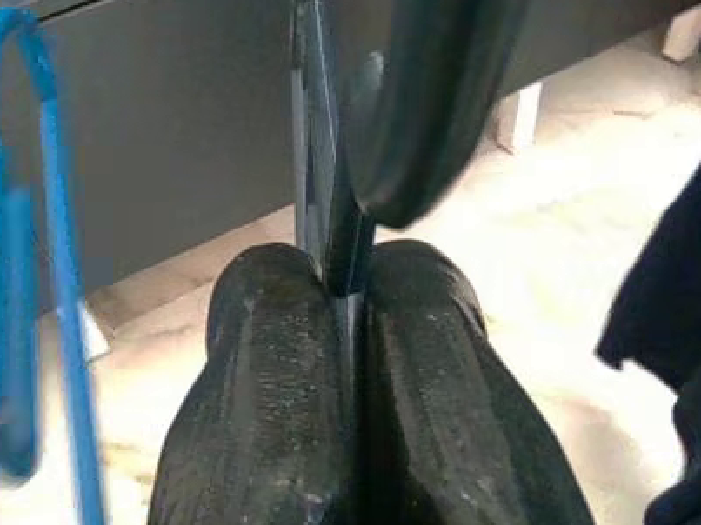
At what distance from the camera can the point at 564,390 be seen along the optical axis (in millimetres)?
900

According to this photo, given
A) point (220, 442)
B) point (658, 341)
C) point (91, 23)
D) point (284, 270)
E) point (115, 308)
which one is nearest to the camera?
point (220, 442)

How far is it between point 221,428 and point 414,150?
0.097 feet

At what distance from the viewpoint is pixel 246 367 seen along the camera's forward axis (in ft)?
0.22

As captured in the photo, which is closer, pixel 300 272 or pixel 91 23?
pixel 300 272

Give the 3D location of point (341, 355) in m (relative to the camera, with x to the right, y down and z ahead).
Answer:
(-0.001, 0.009, 0.073)

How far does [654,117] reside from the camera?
3.886ft

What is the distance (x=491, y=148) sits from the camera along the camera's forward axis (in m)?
1.16

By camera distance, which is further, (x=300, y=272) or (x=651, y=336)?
(x=651, y=336)

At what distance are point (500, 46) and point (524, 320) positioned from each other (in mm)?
938

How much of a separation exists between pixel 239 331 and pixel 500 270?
0.97m

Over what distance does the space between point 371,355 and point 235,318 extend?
1.5cm

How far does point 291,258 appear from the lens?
0.278ft

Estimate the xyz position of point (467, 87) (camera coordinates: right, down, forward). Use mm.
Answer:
(9, -14, 57)

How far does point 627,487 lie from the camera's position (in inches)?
32.50

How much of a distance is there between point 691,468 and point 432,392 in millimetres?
609

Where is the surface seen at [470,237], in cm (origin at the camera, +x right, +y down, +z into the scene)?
(17.4, -3.8, 105.3)

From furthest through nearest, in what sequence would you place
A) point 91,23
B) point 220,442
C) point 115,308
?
1. point 115,308
2. point 91,23
3. point 220,442

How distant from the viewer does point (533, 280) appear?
1.00 m

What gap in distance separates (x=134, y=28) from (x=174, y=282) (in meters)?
0.52

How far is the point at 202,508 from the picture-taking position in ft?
0.19

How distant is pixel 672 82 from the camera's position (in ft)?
4.06
